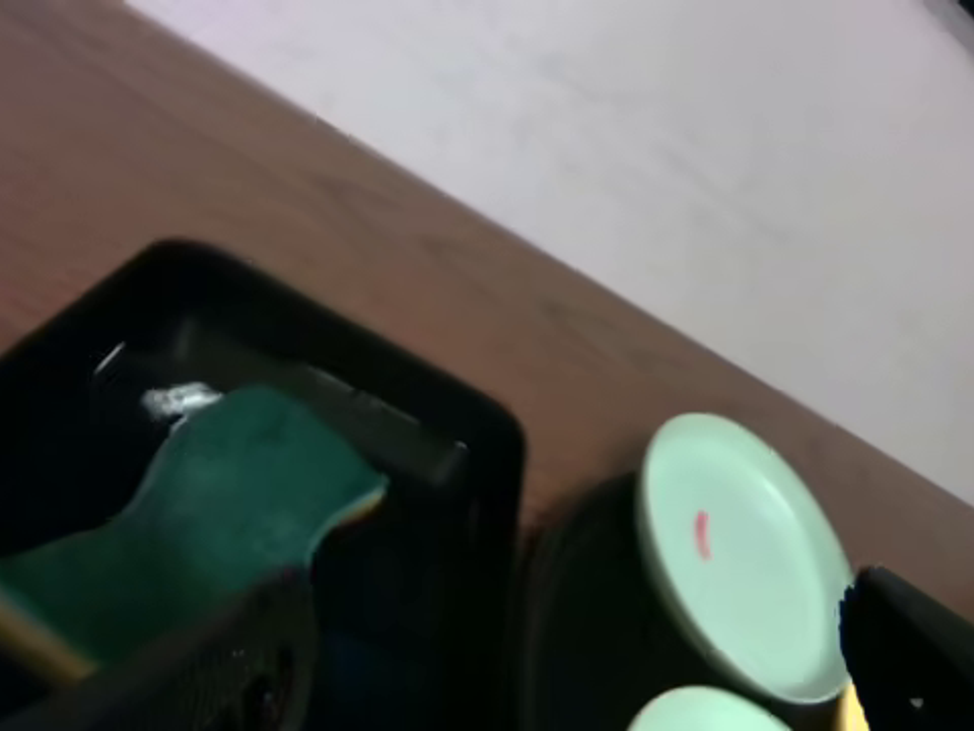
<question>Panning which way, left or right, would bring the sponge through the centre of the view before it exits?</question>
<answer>left</answer>
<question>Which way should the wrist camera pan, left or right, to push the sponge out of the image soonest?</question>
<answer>right</answer>
